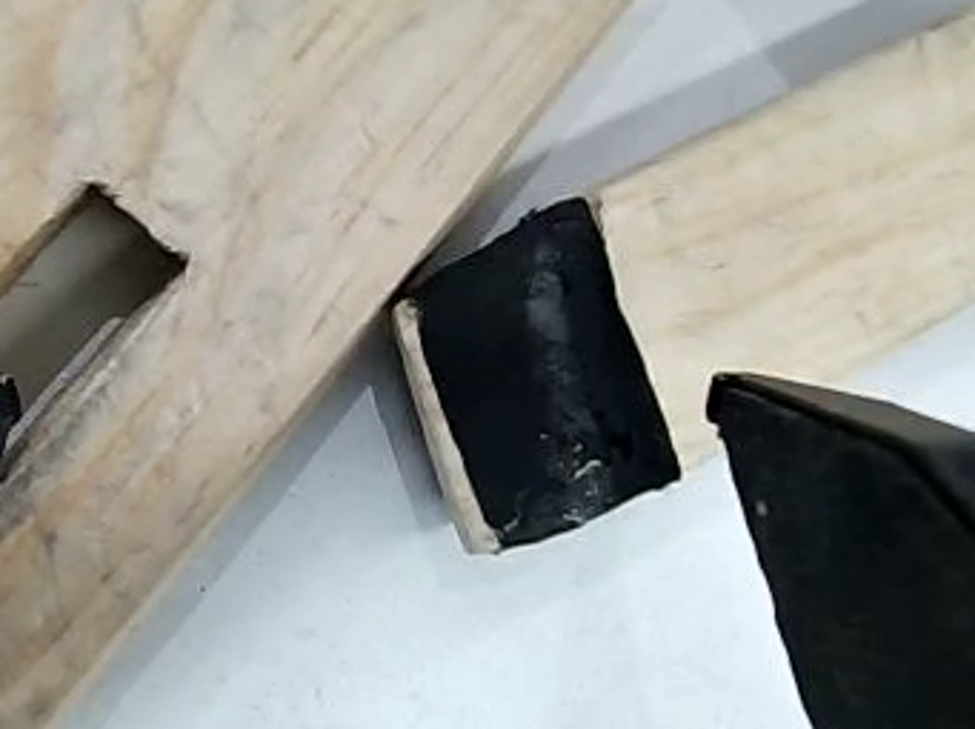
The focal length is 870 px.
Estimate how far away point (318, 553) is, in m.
0.12
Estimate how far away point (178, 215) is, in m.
0.10
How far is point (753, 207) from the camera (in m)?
0.11
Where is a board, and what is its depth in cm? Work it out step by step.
Pixel: (810, 235)
Endpoints: (821, 82), (935, 322)
Apparent size = √((935 − 821)² + (322 − 82)²) = 266 px
Physical size ≈ 3.5 cm
Depth = focal length × physical size / apparent size = 870 × 3.5 / 266 = 11.4 cm
